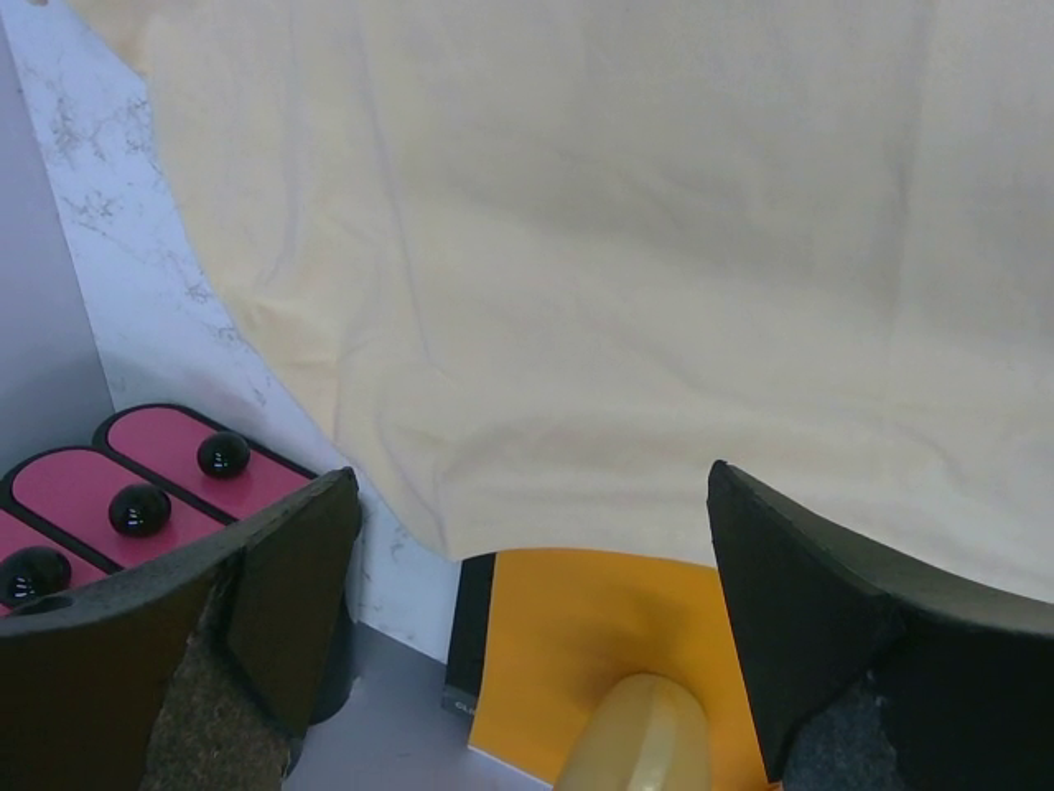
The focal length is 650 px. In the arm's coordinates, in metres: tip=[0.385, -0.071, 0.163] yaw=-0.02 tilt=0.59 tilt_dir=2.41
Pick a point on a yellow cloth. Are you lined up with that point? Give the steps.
Yellow cloth: pixel (565, 254)
Spot straight below the gripper: (696, 285)
Gap right in the image ~ -0.058 m
Gap up in the image ~ 0.006 m
Image right, in the arm's axes = (cos(yaw), sin(yaw)) = (cos(-0.02), sin(-0.02)) = (1.000, -0.020)
Image up, in the arm's axes = (-sin(yaw), cos(yaw)) = (0.020, 1.000)
Move = gap right * image right + gap up * image up = -0.058 * (1.000, -0.020) + 0.006 * (0.020, 1.000) = (-0.058, 0.007) m
Goal = tip + move = (0.385, -0.071) + (-0.058, 0.007) = (0.327, -0.064) m
Distance to move = sqrt((-0.058)**2 + 0.007**2) = 0.058 m
Lined up (within 0.02 m)? 0.058 >= 0.02, so no
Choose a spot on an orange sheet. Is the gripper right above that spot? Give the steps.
Orange sheet: pixel (583, 618)
Spot straight below the gripper: (696, 285)
Gap right in the image ~ -0.041 m
Gap up in the image ~ -0.208 m
Image right, in the arm's axes = (cos(yaw), sin(yaw)) = (cos(-0.02), sin(-0.02)) = (1.000, -0.020)
Image up, in the arm's axes = (-sin(yaw), cos(yaw)) = (0.020, 1.000)
Move = gap right * image right + gap up * image up = -0.041 * (1.000, -0.020) + (-0.208) * (0.020, 1.000) = (-0.045, -0.207) m
Goal = tip + move = (0.385, -0.071) + (-0.045, -0.207) = (0.340, -0.278) m
Distance to move = sqrt((-0.045)**2 + (-0.207)**2) = 0.212 m
Lined up (within 0.02 m)? 0.212 >= 0.02, so no
